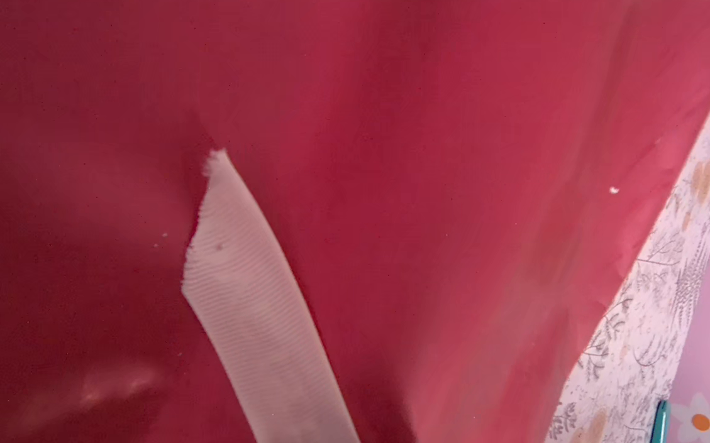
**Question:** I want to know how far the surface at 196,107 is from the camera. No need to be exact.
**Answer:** 8 centimetres.

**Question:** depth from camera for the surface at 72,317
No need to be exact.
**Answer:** 7 centimetres.

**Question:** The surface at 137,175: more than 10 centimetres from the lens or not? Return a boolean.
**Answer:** False

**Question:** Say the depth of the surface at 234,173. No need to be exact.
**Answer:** 8 centimetres.

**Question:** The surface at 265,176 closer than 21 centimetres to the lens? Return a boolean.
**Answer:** True

